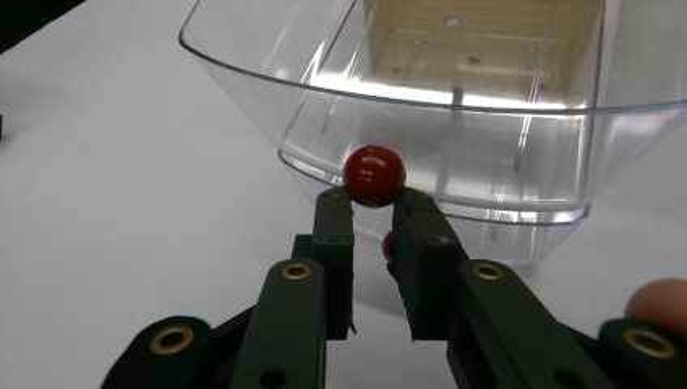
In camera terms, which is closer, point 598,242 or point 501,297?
point 501,297

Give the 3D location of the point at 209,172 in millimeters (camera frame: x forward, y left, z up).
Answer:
(249, 94, 15)

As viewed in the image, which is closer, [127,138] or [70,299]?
[70,299]

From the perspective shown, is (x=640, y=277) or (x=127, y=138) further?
(x=127, y=138)

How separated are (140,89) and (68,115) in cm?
7.1

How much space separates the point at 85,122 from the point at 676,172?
437 millimetres

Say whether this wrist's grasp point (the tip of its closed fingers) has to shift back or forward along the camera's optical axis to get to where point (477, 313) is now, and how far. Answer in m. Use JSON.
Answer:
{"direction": "back", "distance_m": 0.051}

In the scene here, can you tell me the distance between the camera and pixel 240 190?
0.233 m

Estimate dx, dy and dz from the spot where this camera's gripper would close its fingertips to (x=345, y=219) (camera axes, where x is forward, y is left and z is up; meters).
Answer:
(-0.025, 0.008, 0.000)

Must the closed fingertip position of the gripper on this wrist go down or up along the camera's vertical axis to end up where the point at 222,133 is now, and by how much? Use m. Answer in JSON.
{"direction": "up", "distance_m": 0.053}

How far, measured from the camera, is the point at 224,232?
0.705 ft

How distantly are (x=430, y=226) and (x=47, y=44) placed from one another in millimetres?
572

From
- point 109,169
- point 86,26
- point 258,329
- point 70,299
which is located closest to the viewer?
point 258,329

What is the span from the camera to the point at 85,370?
0.582ft

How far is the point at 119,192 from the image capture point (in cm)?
25.3

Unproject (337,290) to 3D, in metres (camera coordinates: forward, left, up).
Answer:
(0.077, 0.001, -0.021)

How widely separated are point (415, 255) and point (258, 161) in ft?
0.619

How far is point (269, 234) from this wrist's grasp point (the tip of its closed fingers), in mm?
111

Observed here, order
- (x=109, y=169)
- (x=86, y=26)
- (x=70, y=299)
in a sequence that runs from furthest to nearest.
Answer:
(x=86, y=26), (x=109, y=169), (x=70, y=299)

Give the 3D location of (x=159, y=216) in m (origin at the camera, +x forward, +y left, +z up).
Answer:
(0.232, 0.121, -0.015)

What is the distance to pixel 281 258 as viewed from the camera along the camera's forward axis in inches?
7.78

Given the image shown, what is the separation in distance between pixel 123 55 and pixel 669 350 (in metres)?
0.475

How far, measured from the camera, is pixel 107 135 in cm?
29.9

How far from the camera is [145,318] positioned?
7.46 inches

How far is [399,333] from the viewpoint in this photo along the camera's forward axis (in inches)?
6.43

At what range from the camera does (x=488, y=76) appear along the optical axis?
250 mm

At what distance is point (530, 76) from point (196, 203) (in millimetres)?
243
